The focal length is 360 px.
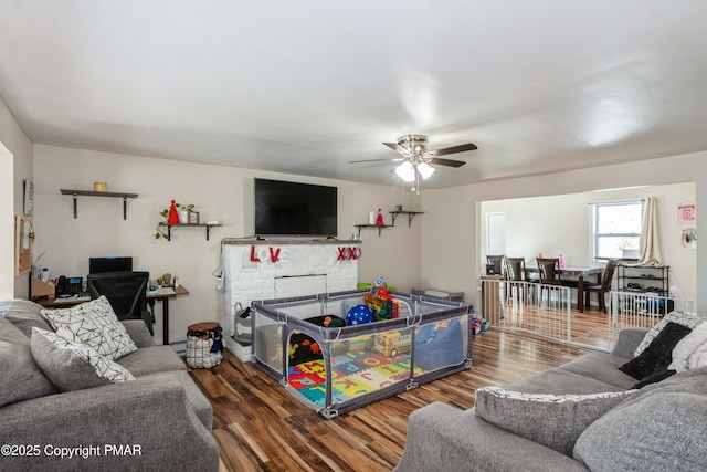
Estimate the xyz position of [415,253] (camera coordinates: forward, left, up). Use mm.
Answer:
(6719, -1164, -330)

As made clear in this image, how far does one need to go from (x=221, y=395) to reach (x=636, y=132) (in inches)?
164

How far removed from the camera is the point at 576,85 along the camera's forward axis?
2117 mm

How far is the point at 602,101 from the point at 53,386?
3387 millimetres

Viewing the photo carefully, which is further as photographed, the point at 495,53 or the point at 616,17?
the point at 495,53

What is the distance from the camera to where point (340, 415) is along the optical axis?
2.78 meters

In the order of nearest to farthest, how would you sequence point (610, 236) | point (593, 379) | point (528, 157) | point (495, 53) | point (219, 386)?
point (495, 53) < point (593, 379) < point (219, 386) < point (528, 157) < point (610, 236)

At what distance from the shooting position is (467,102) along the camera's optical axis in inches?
94.1

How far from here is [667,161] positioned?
3.93 meters

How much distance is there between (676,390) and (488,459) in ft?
2.16

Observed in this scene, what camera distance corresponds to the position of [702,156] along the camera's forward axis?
147 inches

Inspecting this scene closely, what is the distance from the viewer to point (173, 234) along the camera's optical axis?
426 cm

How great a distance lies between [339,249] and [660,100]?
3.73m

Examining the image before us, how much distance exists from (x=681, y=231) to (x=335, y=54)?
7.13 metres

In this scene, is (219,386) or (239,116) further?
(219,386)

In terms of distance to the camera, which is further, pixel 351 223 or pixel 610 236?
pixel 610 236

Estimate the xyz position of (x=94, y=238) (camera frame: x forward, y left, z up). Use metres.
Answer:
(3.81, 2.74, -0.02)

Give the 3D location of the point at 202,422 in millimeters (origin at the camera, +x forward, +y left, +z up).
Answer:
(1895, 793, -982)

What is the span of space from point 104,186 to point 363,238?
3.62m

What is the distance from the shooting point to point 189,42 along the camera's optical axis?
1.67 metres

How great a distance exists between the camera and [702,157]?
12.2 ft

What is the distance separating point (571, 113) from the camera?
257 cm

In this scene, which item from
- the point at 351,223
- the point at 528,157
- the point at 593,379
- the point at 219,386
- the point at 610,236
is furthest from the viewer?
the point at 610,236
